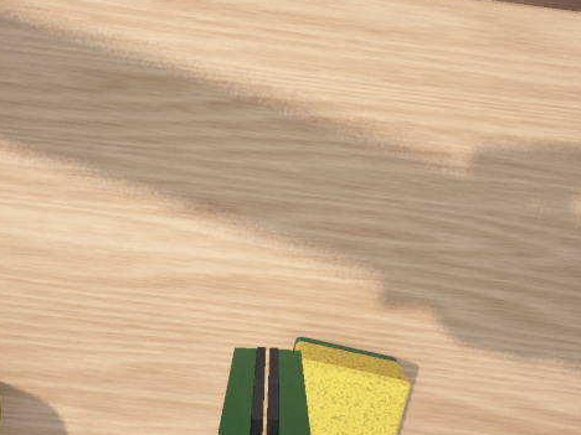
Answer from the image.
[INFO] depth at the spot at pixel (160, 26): 12 inches.
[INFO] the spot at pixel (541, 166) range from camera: 13 inches.
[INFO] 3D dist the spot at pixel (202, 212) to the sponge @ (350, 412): 6 inches.
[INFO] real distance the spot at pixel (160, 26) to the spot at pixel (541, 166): 10 inches.
